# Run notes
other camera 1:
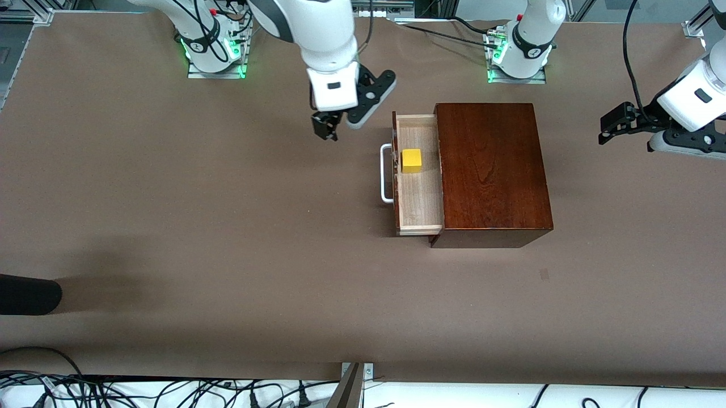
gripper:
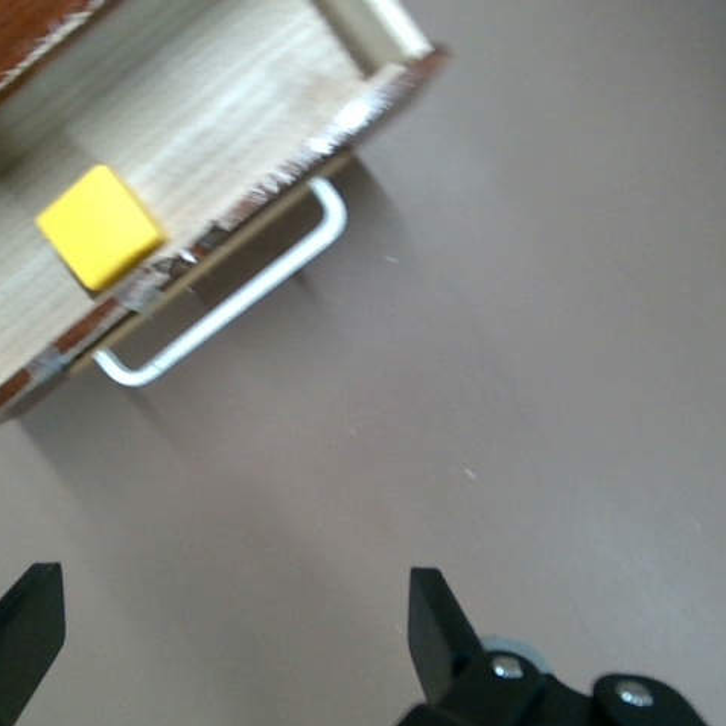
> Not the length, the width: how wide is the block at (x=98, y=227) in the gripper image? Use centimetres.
It measures about 5.3 centimetres.
